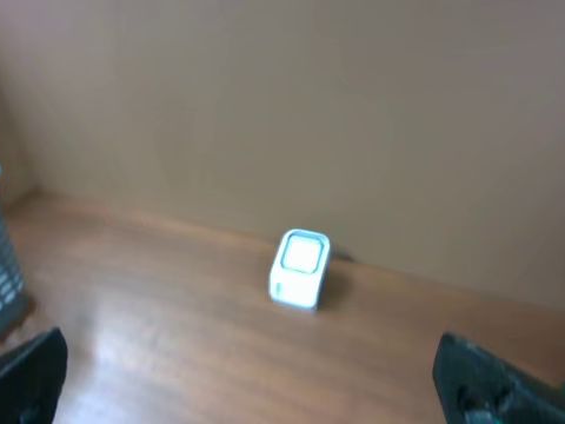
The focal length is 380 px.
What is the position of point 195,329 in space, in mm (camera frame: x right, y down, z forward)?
(-155, 209, 670)

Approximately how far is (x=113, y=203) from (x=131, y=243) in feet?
0.61

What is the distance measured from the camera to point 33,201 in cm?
99.7

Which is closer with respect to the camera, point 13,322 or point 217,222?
point 13,322

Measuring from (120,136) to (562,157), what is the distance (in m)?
0.82

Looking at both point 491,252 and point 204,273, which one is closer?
point 491,252

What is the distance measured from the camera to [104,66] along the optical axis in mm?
751

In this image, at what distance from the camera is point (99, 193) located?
982 mm

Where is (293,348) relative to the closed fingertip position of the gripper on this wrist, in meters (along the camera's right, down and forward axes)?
(0.026, 0.194, 0.549)

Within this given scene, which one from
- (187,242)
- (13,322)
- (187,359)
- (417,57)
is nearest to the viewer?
(417,57)

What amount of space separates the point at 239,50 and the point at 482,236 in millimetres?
527

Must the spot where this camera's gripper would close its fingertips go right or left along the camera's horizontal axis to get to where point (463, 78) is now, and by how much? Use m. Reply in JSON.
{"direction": "right", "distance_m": 0.263}

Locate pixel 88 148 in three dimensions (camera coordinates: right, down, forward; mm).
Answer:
(-478, -155, 901)

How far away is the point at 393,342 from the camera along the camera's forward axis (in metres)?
0.66

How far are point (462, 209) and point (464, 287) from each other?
0.592 ft

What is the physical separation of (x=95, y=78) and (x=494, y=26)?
2.362 ft

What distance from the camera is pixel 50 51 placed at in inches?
30.55

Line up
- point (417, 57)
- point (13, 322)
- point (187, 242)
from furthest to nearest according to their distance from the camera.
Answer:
point (187, 242)
point (13, 322)
point (417, 57)

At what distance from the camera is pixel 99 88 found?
0.79 m

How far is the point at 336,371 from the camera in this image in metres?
0.61

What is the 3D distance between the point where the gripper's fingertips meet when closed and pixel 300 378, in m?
0.55

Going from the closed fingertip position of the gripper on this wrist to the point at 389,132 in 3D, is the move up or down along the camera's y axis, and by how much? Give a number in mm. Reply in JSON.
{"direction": "up", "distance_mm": 165}

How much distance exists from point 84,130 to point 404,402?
859 millimetres

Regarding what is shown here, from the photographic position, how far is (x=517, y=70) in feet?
1.76

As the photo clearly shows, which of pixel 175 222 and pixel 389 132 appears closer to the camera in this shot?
pixel 389 132

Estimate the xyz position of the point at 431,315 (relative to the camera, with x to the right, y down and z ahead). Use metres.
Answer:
(0.265, 0.185, 0.708)

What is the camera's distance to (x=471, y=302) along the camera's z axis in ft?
2.41
